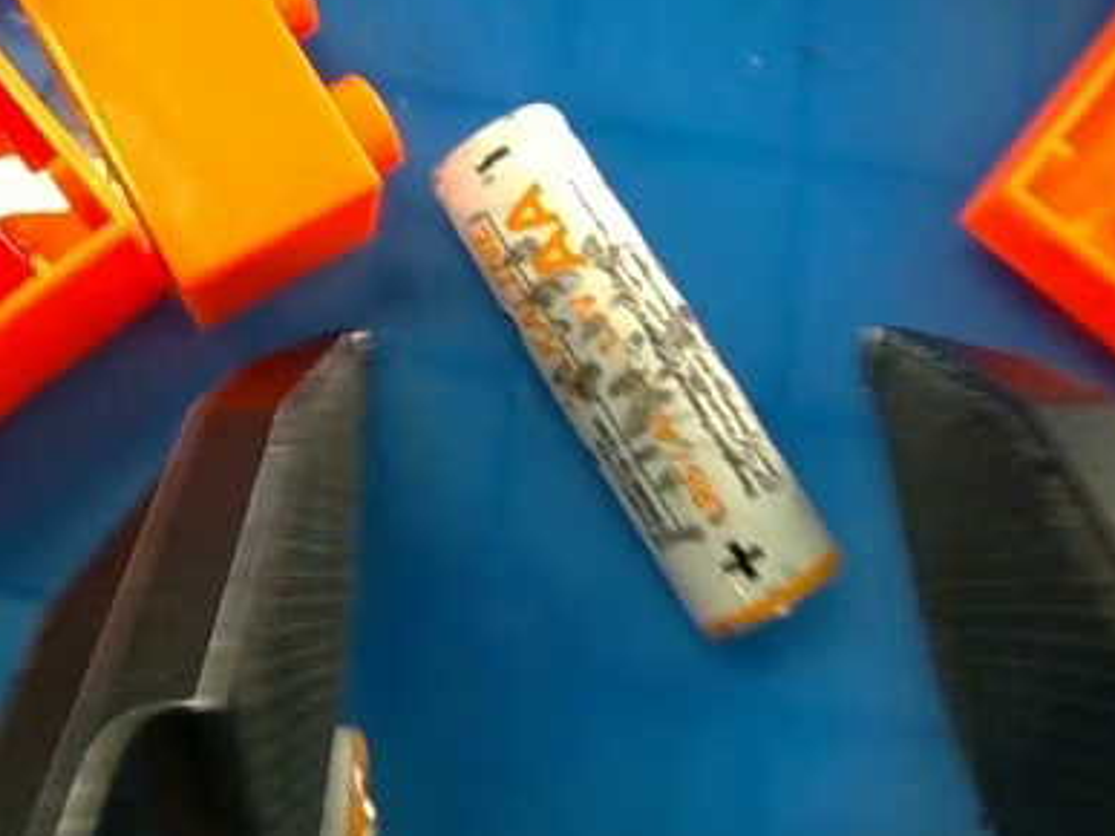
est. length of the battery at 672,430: 5.0 cm
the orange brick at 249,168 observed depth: 9.4 cm
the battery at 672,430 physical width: 1.4 cm
